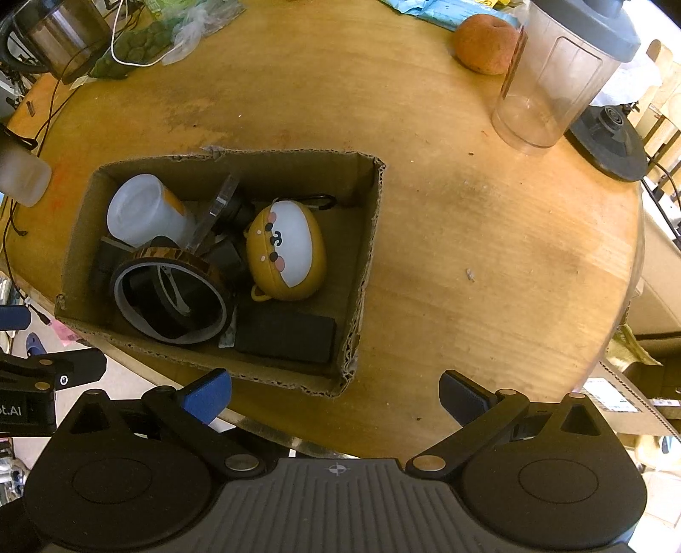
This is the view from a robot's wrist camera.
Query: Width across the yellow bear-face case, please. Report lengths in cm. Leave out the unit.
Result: 5.1
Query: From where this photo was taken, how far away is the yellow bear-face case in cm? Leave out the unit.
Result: 19.6
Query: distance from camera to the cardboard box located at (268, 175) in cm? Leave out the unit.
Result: 20.9
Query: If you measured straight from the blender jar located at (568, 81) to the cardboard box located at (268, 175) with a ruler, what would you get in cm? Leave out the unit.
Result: 24.1
